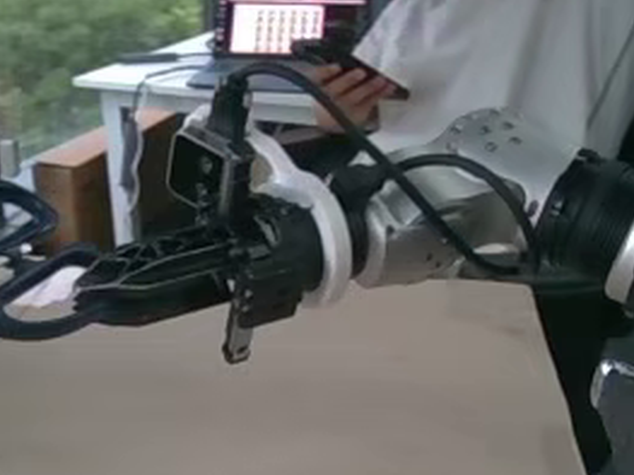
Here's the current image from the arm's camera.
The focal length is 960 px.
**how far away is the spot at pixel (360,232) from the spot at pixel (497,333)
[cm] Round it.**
27cm.

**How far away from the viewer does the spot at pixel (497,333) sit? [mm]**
670mm.

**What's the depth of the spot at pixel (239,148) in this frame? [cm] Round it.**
42cm.

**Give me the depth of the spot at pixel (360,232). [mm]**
434mm.

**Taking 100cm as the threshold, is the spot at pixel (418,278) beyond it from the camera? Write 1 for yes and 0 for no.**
0

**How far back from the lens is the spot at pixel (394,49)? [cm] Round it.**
120cm.

